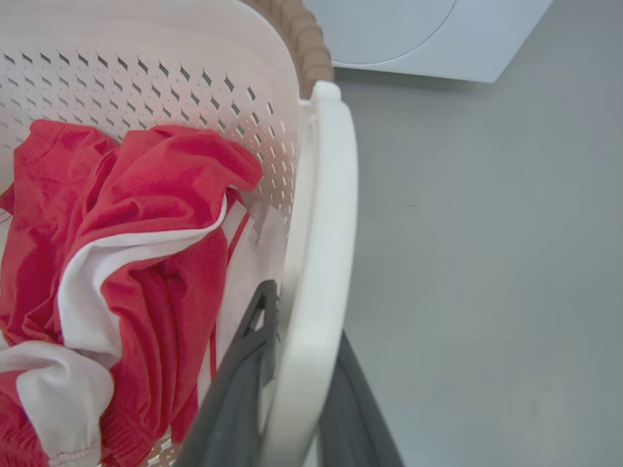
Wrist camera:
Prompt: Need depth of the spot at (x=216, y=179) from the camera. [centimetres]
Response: 14.2 cm.

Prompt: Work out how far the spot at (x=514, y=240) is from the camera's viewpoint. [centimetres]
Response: 22.3 cm.

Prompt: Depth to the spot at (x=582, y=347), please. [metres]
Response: 0.205 m.

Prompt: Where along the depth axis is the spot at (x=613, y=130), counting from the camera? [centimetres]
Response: 23.7 cm.

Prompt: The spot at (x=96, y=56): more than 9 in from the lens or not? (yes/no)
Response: No.

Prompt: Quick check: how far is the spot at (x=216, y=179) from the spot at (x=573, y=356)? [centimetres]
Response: 23.4 cm.

